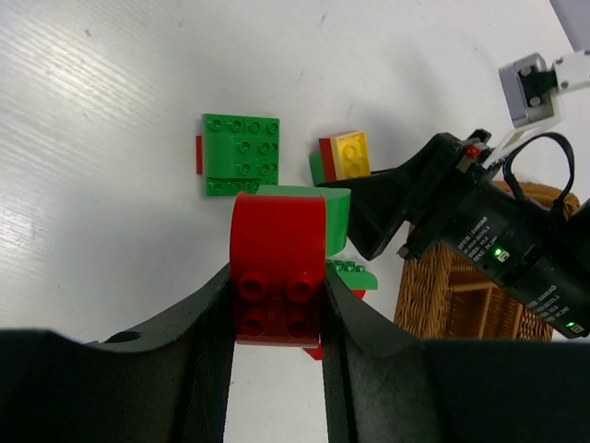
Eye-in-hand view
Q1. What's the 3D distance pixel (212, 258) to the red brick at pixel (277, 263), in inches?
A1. 8.6 inches

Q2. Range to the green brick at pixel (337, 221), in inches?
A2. 7.0 inches

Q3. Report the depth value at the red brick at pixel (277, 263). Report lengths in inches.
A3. 4.7 inches

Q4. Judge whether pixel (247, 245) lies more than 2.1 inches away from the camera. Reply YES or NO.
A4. YES

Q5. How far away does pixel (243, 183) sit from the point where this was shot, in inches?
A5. 11.5 inches

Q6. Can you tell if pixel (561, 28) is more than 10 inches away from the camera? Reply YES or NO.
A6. YES

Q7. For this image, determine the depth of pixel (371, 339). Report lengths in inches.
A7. 2.9 inches

